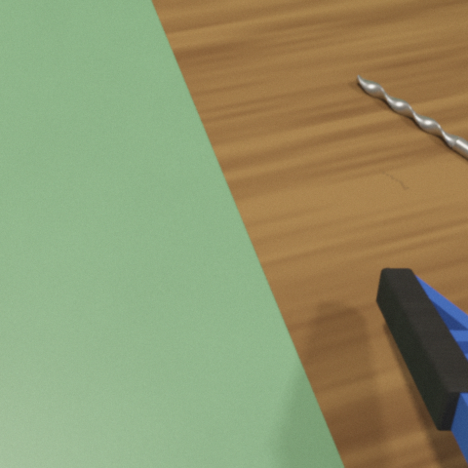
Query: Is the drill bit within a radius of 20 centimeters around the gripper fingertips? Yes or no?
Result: Yes.
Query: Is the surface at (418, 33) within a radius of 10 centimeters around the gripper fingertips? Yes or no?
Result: No.
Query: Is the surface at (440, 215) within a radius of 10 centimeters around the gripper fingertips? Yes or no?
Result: Yes.
